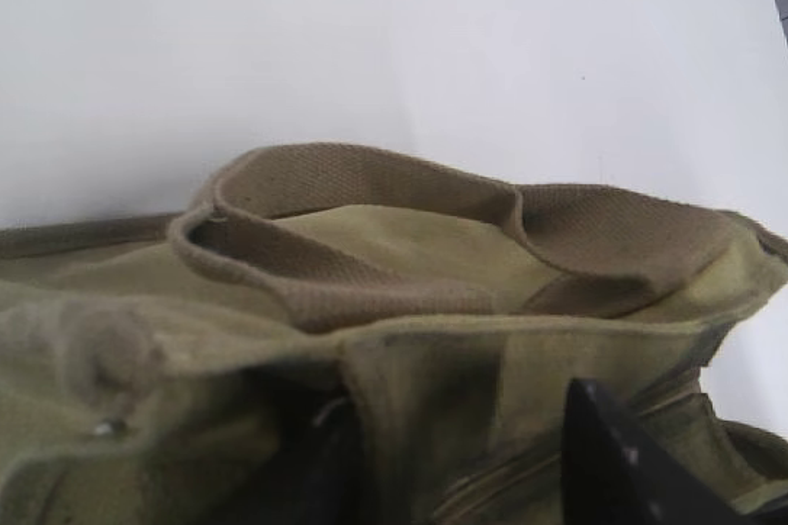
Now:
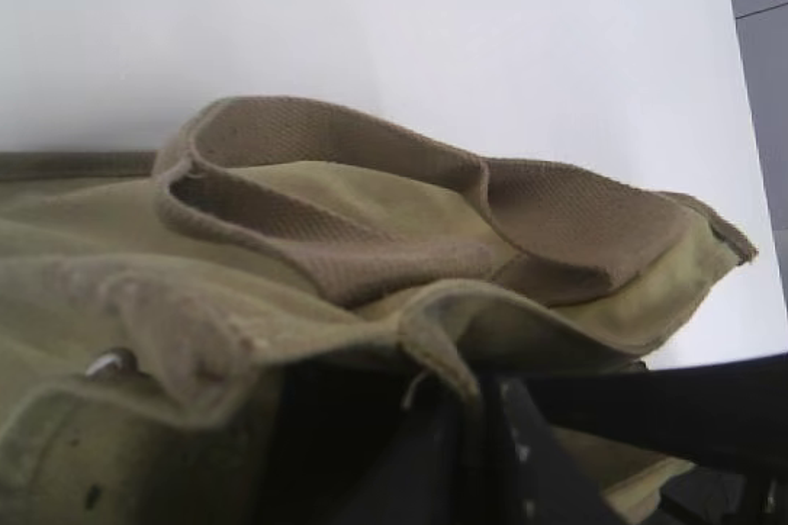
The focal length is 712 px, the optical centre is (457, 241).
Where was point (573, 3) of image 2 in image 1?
[606, 23]
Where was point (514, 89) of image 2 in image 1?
[551, 115]
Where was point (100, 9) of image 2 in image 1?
[132, 79]
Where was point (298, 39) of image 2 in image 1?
[327, 88]
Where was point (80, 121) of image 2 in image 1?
[118, 189]
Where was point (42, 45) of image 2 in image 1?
[78, 119]
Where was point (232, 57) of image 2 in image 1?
[263, 112]
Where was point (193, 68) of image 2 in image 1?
[225, 127]
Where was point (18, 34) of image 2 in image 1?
[53, 110]
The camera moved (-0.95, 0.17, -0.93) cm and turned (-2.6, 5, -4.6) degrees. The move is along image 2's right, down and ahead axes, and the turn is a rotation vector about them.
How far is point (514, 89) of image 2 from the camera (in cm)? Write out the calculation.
Same point in image 1: (551, 115)
Lens distortion: small
Corrected for the turn = (551, 115) rotated by (2.6, -5, 4.6) degrees = (500, 88)
Shift in x = 500 − 514 = -14 px
Pixels from centre = 500 − 457 = 43 px
Depth = (focal length × move right − pixels from centre × move ahead) ÷ shift = (712 × (-0.95) − 43 × (-0.93)) ÷ (-14) = (-676.4 − (-39.99)) ÷ (-14) = -636.41 ÷ (-14) = 45.5 cm
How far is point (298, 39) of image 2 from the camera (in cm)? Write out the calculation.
Same point in image 1: (327, 88)
Lens distortion: small
Corrected for the turn = (327, 88) rotated by (2.6, -5, 4.6) degrees = (274, 38)
Shift in x = 274 − 298 = -24 px
Pixels from centre = 274 − 457 = -183 px
Depth = (focal length × move right − pixels from centre × move ahead) ÷ shift = (712 × (-0.95) − (-183) × (-0.93)) ÷ (-24) = (-676.4 − 170.19) ÷ (-24) = -846.59 ÷ (-24) = 35.3 cm
